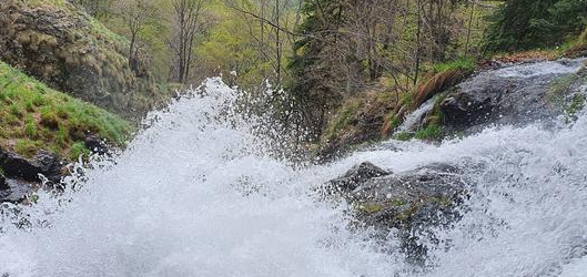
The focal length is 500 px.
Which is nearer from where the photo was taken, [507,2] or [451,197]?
[451,197]

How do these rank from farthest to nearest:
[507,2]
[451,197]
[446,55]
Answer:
[446,55]
[507,2]
[451,197]

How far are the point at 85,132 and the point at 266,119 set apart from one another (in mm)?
9316

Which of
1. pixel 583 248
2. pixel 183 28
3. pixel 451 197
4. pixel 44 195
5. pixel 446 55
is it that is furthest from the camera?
pixel 183 28

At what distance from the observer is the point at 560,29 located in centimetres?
1202

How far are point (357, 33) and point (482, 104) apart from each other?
19.1 feet

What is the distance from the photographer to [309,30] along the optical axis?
2028 centimetres

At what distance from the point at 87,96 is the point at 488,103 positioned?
1503 centimetres

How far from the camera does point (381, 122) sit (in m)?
14.2

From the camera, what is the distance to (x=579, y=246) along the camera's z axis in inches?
153

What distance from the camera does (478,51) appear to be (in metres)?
14.7

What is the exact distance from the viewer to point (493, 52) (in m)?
13.5

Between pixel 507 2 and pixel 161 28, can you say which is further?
pixel 161 28

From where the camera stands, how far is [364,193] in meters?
6.71

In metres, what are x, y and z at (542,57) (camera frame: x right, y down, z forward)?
(5.35, -1.75, 10.75)

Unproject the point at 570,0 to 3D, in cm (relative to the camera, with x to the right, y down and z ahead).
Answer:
(640, -318, 1159)

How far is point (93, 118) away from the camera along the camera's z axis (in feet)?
49.2

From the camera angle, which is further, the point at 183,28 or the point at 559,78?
the point at 183,28

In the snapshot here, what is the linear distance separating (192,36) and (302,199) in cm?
3190

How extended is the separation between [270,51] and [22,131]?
16.3 m

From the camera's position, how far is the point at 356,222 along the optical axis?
19.2ft

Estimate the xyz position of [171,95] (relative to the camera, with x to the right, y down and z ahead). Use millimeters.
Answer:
(-6796, -2365, 28261)

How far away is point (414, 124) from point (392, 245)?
19.7 ft
